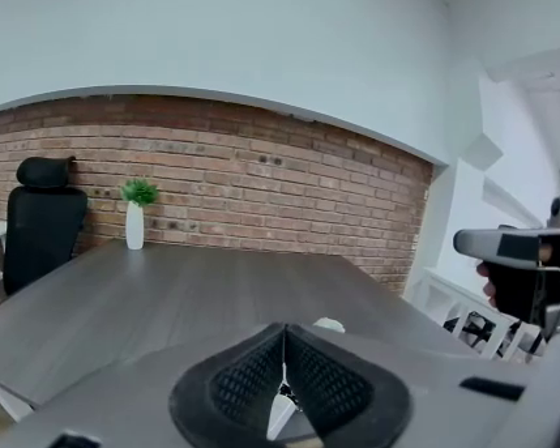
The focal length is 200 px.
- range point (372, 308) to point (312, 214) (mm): 569
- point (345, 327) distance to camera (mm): 468
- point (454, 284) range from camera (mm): 812
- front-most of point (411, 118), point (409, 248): point (411, 118)
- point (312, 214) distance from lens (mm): 1020
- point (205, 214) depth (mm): 899
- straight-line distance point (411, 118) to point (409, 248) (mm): 857
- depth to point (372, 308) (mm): 566
